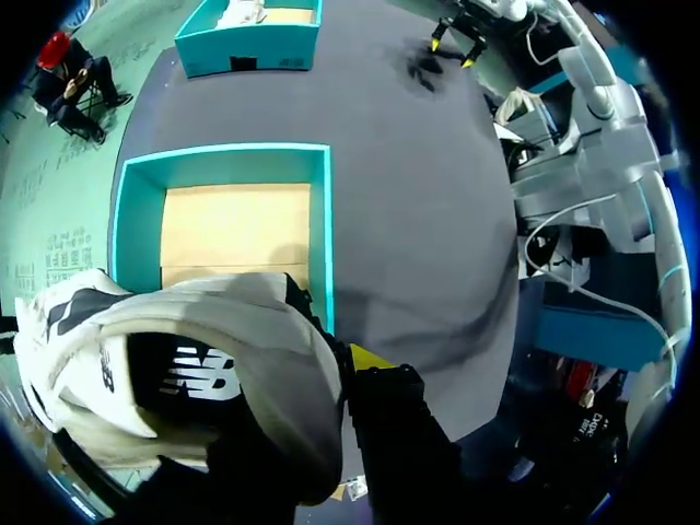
The point at (154, 210) is how far from the camera? Measure in m. Roughly is fine.
=> 0.29 metres
distance from camera to the point at (467, 230)? Measure in m. Roughly is fine.
=> 0.50 metres
Estimate the camera's range to the point at (193, 170). Measure in m. Roughly is fine.
=> 0.27 metres
the point at (410, 82) vs the point at (253, 74), which is further away
=> The point at (410, 82)
How far does the camera sit from the point at (263, 121)? Measure in m. Roughly is fine.
=> 0.38 metres
